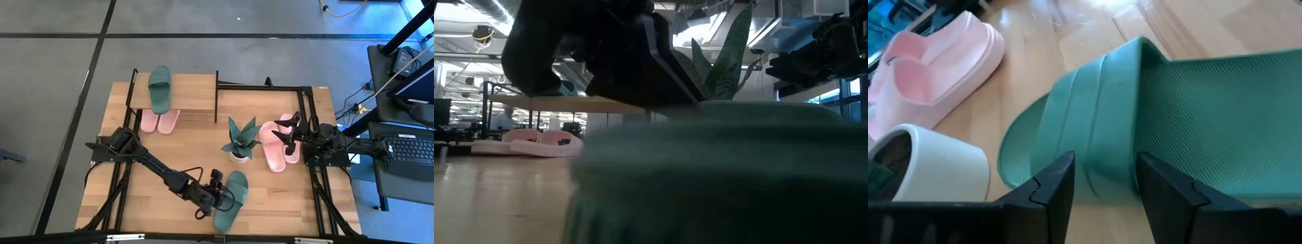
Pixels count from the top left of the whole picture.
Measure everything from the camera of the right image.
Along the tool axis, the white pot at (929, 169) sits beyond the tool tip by 2 inches.
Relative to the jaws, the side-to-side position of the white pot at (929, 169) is 5 inches left.
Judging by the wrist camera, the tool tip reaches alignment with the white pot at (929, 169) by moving down.
